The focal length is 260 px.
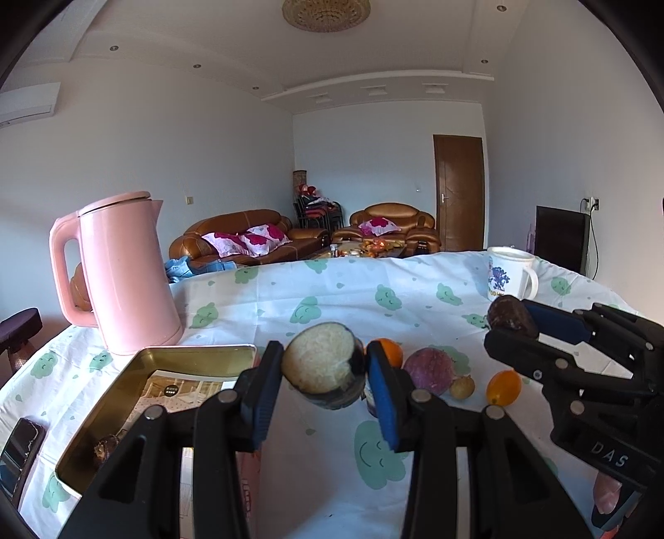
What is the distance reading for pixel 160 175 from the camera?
6.903ft

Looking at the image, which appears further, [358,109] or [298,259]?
[358,109]

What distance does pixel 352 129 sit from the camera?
3930mm

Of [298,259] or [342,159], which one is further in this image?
[342,159]

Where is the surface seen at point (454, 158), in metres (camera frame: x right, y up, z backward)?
(2.192, 2.116, -3.507)

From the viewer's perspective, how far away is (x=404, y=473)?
0.140 meters

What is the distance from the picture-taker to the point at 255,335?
347mm

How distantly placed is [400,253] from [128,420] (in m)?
2.320

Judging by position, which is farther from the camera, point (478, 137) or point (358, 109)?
point (358, 109)

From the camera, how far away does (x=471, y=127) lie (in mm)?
3185

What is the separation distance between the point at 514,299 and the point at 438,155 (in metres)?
4.476

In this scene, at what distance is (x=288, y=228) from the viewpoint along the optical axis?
3.767 metres

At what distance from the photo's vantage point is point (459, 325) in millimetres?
334

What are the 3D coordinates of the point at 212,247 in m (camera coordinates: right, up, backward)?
(-1.118, 0.363, -2.341)

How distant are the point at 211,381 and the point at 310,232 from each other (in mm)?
3482

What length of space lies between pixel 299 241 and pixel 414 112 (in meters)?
3.059

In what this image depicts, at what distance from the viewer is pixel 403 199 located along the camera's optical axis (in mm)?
4010

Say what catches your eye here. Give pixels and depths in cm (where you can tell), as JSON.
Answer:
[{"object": "pink kettle", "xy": [124, 273], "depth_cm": 25.3}, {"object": "small tan fruit", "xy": [462, 387], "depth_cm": 19.8}, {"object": "tablecloth", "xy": [332, 290], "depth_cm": 44.6}, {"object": "purple round fruit", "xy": [429, 370], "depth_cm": 19.6}, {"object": "halved dark-skinned fruit", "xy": [321, 365], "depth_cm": 10.1}, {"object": "open gold tin", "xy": [112, 398]}]
